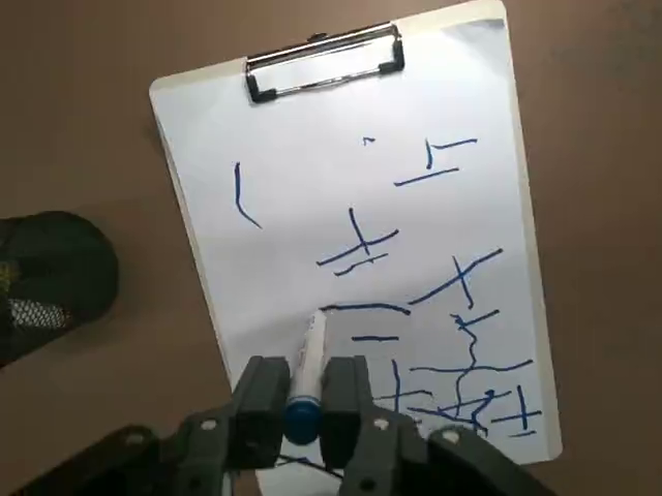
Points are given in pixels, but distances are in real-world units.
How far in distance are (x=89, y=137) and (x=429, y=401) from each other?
0.291m

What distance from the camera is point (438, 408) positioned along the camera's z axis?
0.281 meters

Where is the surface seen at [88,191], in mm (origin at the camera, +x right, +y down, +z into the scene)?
(-165, -41, 267)

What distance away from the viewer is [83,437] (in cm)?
30.1

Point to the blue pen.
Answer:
[306, 363]

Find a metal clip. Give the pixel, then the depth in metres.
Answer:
[324,61], 0.241 metres

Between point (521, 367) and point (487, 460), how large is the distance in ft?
0.686

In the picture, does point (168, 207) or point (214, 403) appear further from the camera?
point (214, 403)

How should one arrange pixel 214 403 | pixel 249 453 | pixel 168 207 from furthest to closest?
pixel 214 403 → pixel 168 207 → pixel 249 453

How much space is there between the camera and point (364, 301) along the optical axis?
26.9cm

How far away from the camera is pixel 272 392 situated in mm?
120

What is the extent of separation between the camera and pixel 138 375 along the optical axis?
28.9 centimetres

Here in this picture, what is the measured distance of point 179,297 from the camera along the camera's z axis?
0.277m

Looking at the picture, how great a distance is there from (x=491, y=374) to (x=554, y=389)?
1.81 inches

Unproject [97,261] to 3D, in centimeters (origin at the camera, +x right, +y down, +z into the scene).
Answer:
(-15.4, 0.6, 25.9)

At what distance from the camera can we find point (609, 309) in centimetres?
26.4

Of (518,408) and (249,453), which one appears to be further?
(518,408)

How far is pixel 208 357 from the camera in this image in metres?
0.283

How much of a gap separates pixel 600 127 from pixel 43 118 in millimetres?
354
